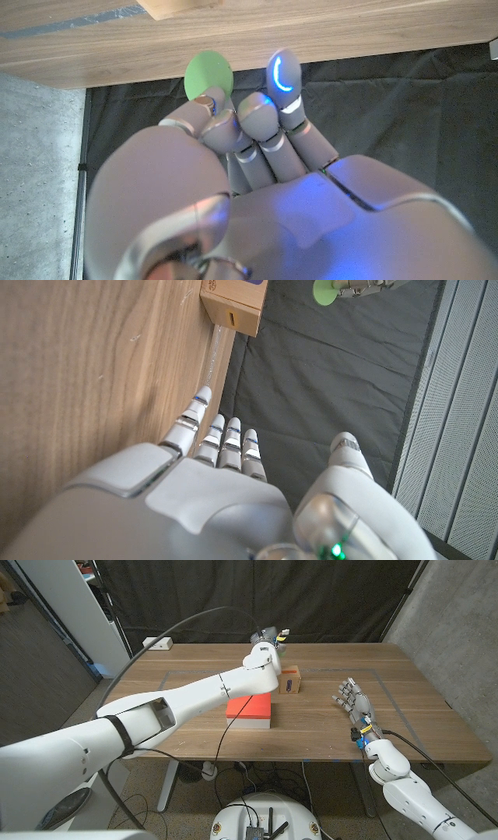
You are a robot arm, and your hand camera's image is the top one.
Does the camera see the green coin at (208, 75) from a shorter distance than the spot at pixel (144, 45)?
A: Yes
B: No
A
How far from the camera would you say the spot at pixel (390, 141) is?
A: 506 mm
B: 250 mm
A
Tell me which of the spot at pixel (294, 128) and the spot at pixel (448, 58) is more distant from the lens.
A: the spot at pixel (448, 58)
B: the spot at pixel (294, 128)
A
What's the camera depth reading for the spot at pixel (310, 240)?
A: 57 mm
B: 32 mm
A
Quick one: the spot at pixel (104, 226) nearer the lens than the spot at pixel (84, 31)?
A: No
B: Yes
B
